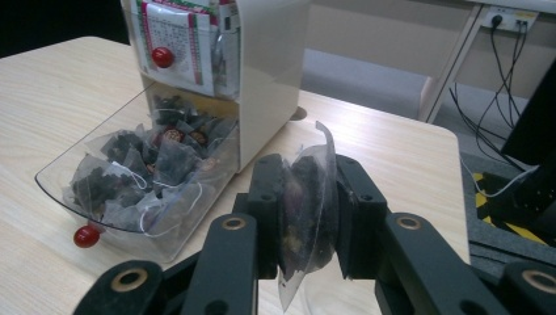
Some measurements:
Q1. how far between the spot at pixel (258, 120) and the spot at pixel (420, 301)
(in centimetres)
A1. 26.7 centimetres

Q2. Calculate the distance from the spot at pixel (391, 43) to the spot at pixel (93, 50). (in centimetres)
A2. 130.1 centimetres

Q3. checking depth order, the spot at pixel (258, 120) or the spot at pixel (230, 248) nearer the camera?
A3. the spot at pixel (230, 248)

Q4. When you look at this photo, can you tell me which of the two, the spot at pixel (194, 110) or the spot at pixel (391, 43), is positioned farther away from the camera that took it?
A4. the spot at pixel (391, 43)

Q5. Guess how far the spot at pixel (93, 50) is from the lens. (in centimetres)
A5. 58.5 centimetres

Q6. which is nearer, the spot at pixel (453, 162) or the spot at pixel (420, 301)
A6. the spot at pixel (420, 301)

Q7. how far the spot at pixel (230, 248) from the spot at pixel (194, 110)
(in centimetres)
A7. 27.0 centimetres

